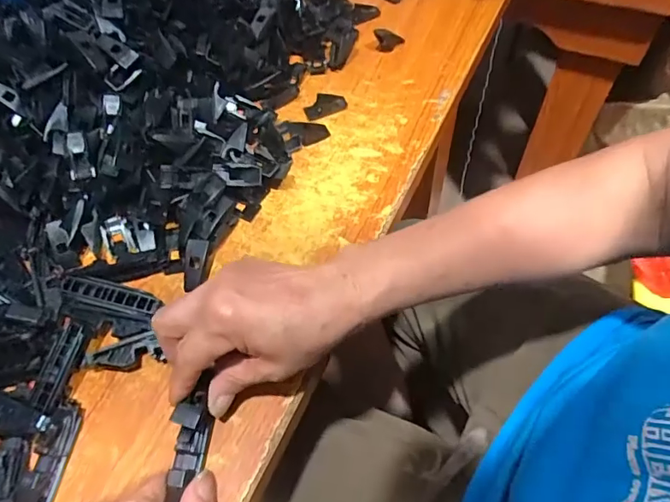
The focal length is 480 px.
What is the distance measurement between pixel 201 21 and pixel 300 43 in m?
0.10

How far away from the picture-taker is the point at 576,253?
31.1 cm

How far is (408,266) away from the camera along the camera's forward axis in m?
0.29

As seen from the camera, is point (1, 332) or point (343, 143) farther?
point (343, 143)

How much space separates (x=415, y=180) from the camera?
42.7 cm

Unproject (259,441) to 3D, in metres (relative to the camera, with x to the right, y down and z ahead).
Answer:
(-0.050, 0.125, 0.317)

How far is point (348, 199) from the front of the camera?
416 millimetres

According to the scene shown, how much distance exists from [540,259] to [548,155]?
67.3 centimetres

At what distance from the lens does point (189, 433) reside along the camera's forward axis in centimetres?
30.1

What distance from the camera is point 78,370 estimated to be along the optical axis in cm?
34.1

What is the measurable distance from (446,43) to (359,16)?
0.10 m

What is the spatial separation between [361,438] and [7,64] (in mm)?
452

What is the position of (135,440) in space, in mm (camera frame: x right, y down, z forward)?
(-134, 128, 324)

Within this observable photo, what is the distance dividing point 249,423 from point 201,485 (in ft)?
0.16

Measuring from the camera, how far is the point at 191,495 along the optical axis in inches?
11.17

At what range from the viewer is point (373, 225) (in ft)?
1.31

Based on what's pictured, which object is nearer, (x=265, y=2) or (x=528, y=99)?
(x=265, y=2)

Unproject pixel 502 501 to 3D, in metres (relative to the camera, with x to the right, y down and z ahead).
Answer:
(0.118, 0.176, 0.338)

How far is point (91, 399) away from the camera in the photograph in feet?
1.11

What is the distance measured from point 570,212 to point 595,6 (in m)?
0.44

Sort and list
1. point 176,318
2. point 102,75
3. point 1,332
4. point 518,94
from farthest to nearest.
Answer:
1. point 518,94
2. point 102,75
3. point 1,332
4. point 176,318

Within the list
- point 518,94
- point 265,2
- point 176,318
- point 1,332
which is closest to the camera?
point 176,318
